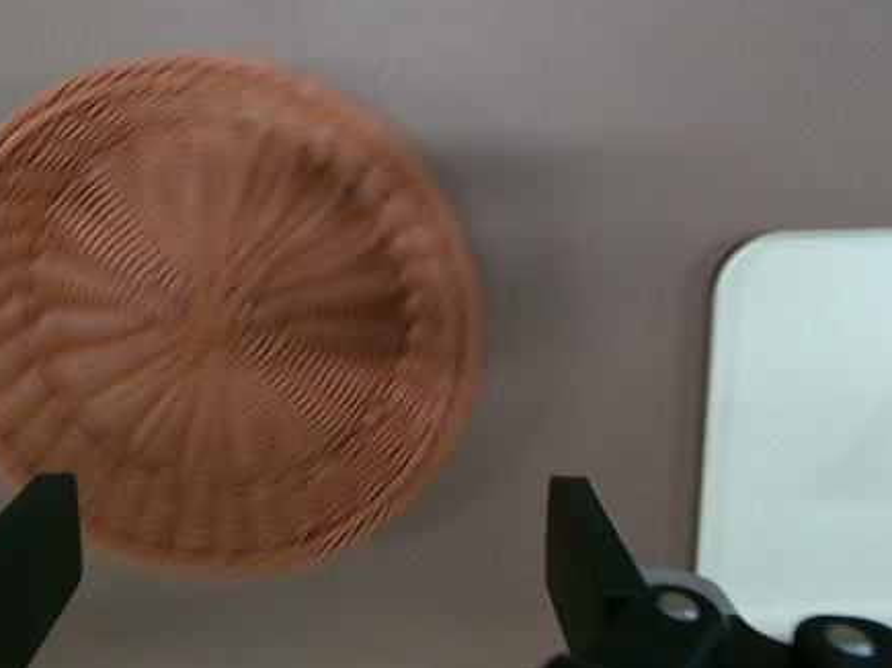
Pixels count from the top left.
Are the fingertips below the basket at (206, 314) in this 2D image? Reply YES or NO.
YES
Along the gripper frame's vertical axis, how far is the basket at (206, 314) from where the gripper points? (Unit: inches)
down: 1.8 in
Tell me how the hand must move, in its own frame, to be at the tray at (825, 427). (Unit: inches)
right: 11.2 in, down: 4.6 in, forward: 11.8 in
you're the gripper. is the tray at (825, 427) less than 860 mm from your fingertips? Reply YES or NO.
YES
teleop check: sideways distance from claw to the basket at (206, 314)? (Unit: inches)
left: 3.5 in
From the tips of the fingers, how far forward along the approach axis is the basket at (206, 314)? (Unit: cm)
about 30.2 cm
